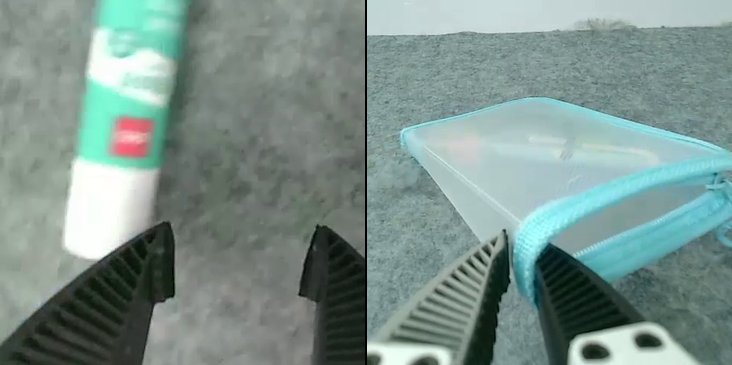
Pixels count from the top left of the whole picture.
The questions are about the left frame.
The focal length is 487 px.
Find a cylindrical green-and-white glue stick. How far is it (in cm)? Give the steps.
Location: (131, 78)
Edge pixels: (86, 71), (174, 86)
Size in pixels = √((174 - 86)² + (86 - 71)²) = 89 px
True size ≈ 2.2 cm
Depth = focal length · true size / size in pixels = 487 · 2.2 / 89 = 12.0 cm
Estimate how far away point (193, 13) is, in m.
0.13
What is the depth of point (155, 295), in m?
0.12
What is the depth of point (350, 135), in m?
0.13
